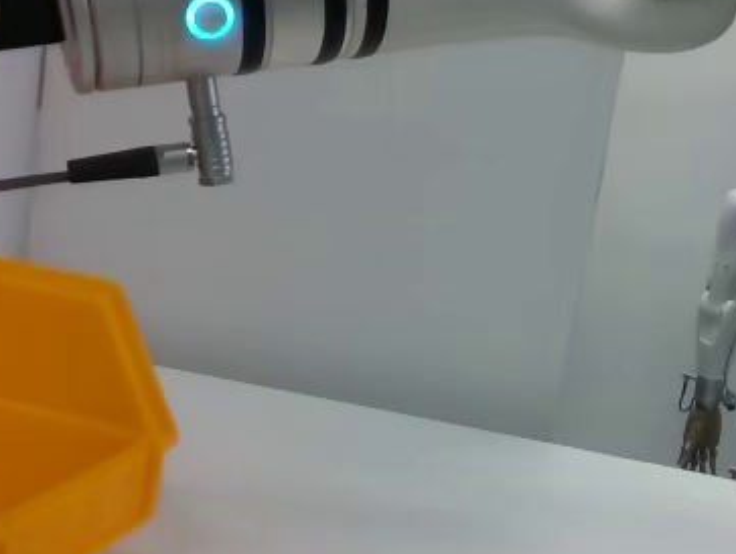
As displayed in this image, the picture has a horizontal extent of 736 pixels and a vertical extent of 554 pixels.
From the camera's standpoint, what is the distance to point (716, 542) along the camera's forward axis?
2.161 feet

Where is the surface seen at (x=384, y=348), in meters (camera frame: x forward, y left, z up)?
(0.852, -0.011, -0.049)

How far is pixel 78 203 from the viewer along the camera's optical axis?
88.2 cm

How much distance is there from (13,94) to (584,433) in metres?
1.741

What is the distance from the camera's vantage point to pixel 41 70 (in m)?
0.877

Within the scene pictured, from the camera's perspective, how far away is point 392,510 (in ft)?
2.108

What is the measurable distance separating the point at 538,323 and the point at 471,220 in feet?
0.275

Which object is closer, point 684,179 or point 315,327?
point 315,327

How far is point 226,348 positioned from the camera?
87.3cm

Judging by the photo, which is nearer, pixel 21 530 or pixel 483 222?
pixel 21 530

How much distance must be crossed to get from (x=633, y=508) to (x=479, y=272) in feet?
0.681

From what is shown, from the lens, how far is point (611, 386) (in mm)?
2374

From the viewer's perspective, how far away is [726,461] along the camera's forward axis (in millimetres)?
2221

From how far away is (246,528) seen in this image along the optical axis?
1.944 feet

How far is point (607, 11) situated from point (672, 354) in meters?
1.969

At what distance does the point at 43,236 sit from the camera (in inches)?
35.00

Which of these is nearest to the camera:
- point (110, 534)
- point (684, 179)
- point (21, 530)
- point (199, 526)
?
point (21, 530)

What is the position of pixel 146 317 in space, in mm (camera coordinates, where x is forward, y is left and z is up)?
(881, 155, -29)

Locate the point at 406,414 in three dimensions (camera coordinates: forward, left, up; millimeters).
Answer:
(815, -25, -92)

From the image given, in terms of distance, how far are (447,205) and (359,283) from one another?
8.1 centimetres

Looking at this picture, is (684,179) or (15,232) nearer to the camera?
(15,232)

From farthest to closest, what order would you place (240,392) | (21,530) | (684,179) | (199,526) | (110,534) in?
(684,179) → (240,392) → (199,526) → (110,534) → (21,530)

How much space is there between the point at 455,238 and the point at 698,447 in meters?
1.560
